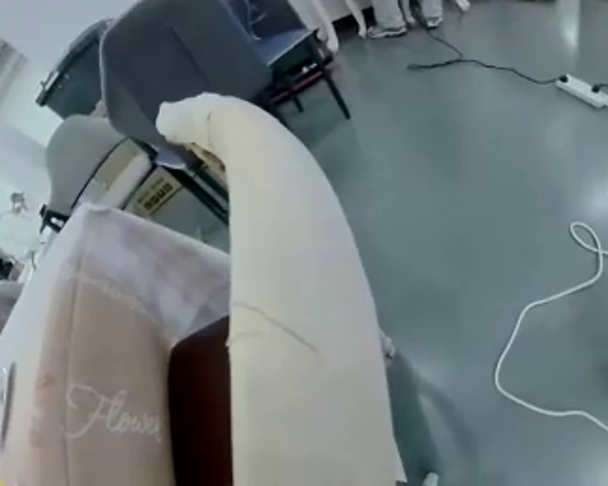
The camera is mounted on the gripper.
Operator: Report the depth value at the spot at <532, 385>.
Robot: 47.0 cm
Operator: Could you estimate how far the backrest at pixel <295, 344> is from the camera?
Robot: 6.8 cm
